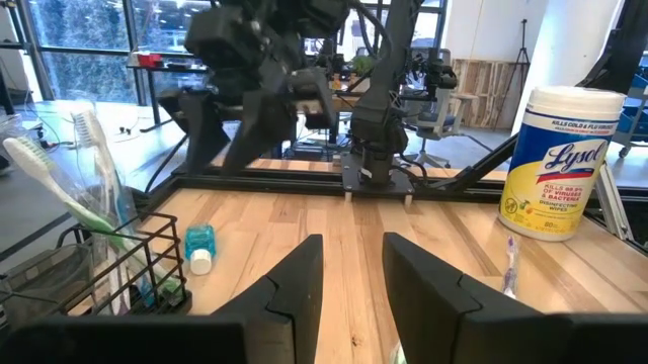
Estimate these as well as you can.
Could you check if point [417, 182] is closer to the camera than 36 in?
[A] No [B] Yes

[B]

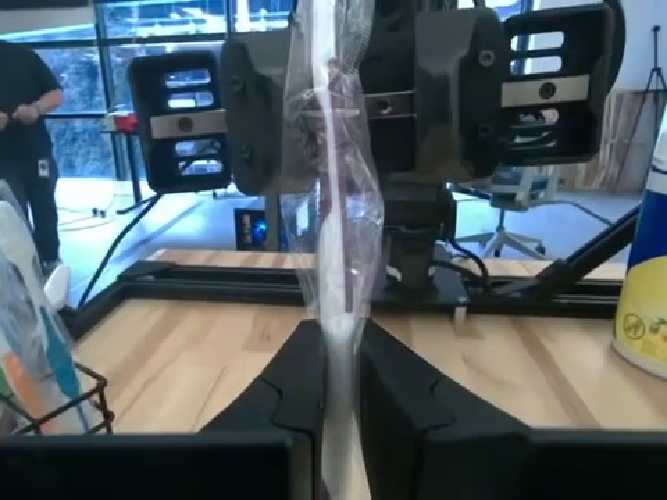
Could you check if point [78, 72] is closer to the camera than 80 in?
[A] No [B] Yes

[A]

